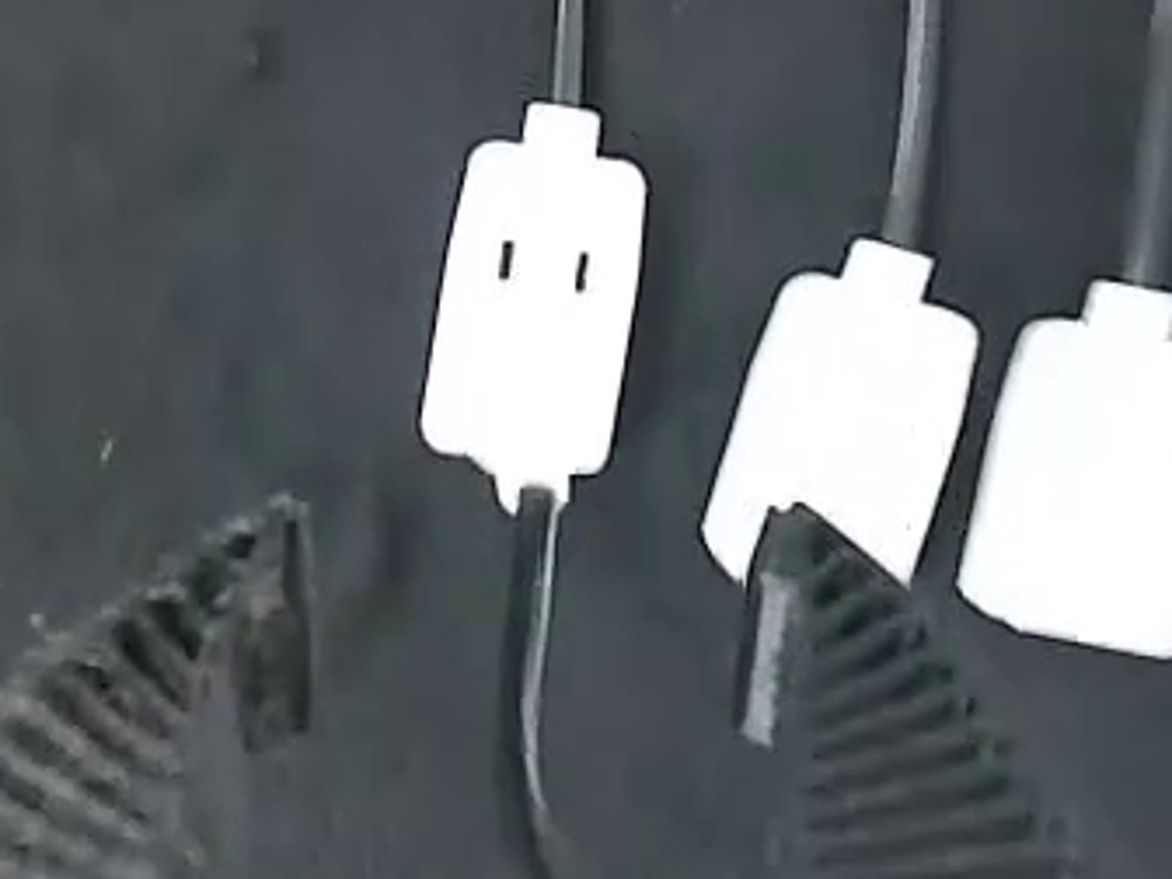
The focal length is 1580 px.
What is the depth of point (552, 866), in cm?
26.8
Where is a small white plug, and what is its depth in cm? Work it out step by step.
Pixel: (1117, 413)
Edges: (1098, 643), (1168, 294)
Span in the image = √((1168 − 1098)² + (643 − 294)²) = 356 px
Actual span ≈ 5.9 cm
Depth = focal length × actual span / span in the image = 1580 × 5.9 / 356 = 26.2 cm
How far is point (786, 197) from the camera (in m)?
0.26
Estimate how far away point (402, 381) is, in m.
0.26
